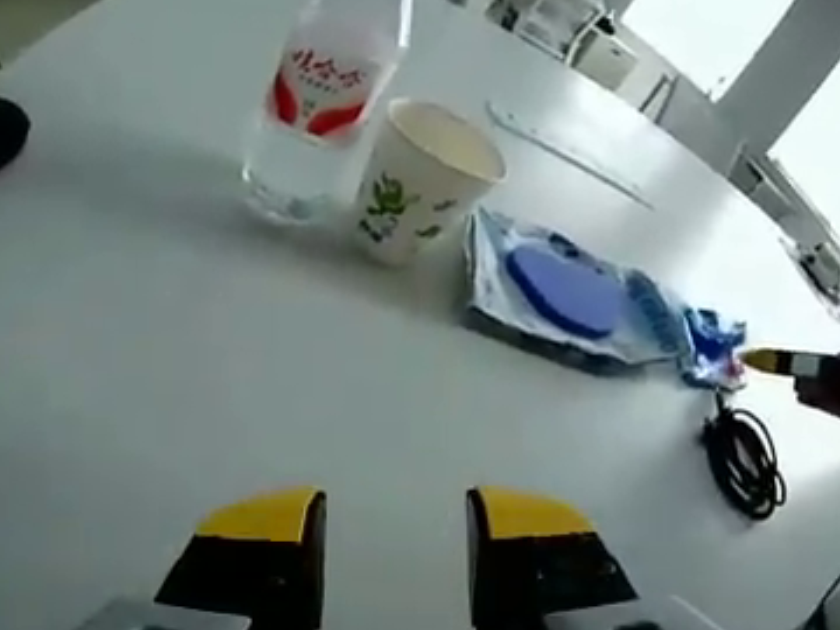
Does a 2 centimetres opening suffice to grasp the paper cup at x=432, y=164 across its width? no
